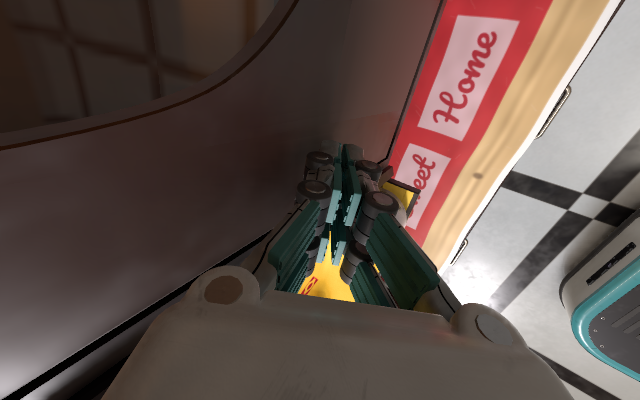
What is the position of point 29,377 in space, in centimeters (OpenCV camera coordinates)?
(-9.3, 5.7, 7.4)

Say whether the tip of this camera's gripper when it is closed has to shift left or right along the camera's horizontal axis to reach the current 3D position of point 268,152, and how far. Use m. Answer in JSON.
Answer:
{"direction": "left", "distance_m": 0.037}

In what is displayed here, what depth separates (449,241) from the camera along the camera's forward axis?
0.550 meters

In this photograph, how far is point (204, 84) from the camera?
0.087m

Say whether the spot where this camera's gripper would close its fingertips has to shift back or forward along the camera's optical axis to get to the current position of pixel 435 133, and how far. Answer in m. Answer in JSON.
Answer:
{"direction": "forward", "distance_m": 0.340}

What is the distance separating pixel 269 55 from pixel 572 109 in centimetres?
86.3

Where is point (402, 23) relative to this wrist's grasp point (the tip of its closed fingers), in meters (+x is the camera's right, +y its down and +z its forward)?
(0.059, -0.139, 0.044)

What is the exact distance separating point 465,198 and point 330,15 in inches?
19.62

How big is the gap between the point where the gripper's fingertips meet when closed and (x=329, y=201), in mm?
56

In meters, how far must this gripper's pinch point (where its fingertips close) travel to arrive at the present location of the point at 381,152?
0.183

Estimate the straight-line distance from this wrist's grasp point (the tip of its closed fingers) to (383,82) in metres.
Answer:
0.128

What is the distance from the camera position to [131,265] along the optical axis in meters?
0.087

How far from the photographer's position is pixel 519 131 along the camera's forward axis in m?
0.413

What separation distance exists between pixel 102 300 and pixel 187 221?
38 mm

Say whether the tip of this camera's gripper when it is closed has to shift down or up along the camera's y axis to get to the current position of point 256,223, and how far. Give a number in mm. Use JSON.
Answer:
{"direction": "down", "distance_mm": 23}

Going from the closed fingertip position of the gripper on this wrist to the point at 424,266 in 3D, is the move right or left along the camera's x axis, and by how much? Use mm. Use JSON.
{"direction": "right", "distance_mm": 21}

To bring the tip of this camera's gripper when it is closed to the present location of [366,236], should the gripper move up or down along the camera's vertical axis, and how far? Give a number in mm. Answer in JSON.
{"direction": "down", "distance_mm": 24}

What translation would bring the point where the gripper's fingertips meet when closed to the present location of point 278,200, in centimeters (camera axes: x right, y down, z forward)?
(-3.7, 0.9, 0.2)

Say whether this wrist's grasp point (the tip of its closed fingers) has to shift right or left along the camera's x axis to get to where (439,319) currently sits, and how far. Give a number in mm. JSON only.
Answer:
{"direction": "right", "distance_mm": 20}

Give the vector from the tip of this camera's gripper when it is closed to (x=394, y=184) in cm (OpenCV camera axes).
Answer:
(10.4, -1.6, 20.7)
